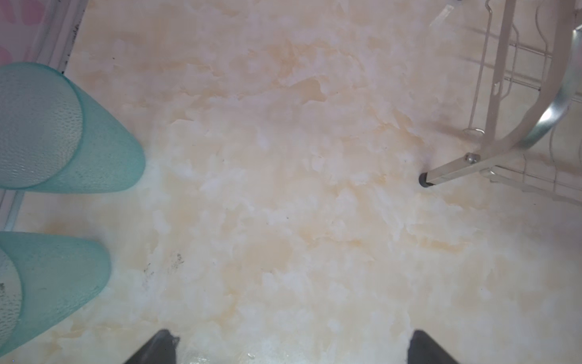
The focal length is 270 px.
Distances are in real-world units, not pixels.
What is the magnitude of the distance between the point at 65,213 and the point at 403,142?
1.222 feet

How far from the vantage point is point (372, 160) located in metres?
0.31

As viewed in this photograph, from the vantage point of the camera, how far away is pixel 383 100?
318mm

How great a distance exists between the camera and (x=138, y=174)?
27.3cm

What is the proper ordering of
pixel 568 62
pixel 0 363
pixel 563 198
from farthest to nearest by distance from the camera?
pixel 563 198 → pixel 0 363 → pixel 568 62

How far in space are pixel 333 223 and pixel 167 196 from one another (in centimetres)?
18.2

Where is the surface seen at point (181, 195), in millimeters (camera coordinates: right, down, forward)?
(-117, 15, 285)

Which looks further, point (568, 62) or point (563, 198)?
point (563, 198)

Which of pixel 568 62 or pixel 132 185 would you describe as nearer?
pixel 568 62

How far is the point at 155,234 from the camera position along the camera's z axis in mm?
277

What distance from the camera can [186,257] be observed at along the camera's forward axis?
0.907 feet

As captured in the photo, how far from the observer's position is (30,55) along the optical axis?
1.086 feet

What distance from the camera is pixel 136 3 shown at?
1.012 feet

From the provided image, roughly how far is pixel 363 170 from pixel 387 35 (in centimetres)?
15.8

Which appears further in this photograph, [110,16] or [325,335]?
[110,16]

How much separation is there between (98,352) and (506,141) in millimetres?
399

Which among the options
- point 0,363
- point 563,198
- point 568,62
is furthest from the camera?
point 563,198

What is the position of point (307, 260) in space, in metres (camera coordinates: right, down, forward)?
(0.017, 0.081, 0.286)

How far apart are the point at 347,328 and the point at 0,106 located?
0.33 m

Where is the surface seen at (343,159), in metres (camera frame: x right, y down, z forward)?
(0.060, -0.023, 0.305)

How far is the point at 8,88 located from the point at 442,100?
0.40 m

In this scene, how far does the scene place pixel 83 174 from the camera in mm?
192

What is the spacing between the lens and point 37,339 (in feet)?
0.83
